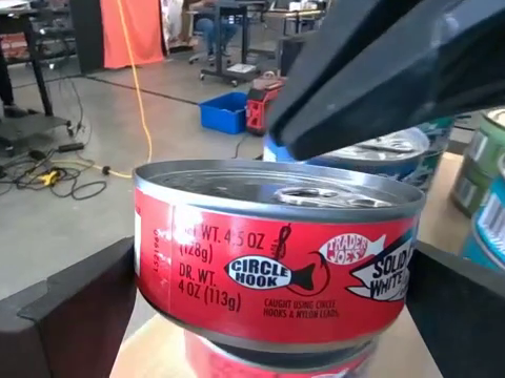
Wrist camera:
Q: need width of the tin seen at (274, 250)
(in centimeters) Answer in a sentence.
A: The estimated width of the tin seen at (274, 250) is 6.8 cm.
Q: What depth would a depth sensor at the camera report for the tin seen at (274, 250)? (in centimeters) Answer in a sentence.
A: The distance between the lens and the tin seen at (274, 250) is 7.2 cm.
